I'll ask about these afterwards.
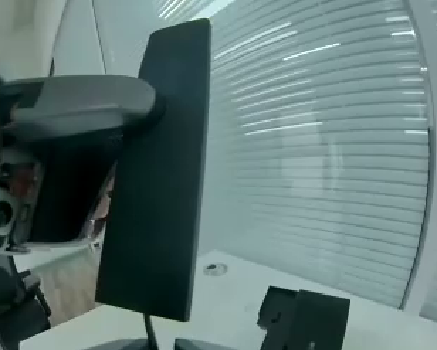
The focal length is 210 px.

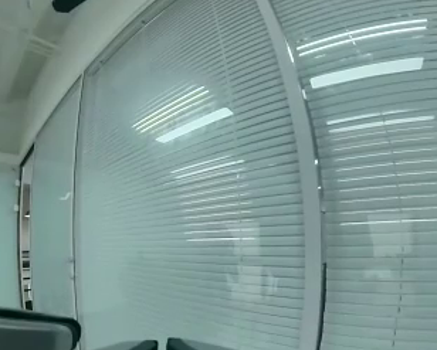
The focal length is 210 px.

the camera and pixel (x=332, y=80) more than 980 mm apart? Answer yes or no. no
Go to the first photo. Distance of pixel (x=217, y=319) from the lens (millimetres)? 347 mm or so.
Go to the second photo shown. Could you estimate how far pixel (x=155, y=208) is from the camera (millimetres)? That's 671 mm.
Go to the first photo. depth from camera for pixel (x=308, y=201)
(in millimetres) It's about 477 mm away.
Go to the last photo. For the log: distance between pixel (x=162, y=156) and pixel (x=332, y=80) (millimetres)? Best guess: 518 mm.
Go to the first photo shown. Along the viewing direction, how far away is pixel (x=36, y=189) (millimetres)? The camera is 119 mm from pixel (x=36, y=189).
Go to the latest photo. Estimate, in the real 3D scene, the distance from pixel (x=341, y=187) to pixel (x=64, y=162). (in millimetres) It's about 1396 mm.
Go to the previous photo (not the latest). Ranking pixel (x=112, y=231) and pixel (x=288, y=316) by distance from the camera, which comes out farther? Pixel (x=288, y=316) is further.
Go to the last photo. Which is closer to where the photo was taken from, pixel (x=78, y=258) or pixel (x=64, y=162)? Pixel (x=78, y=258).
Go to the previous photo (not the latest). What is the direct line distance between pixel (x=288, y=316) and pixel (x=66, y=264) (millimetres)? Just about 2646 mm.
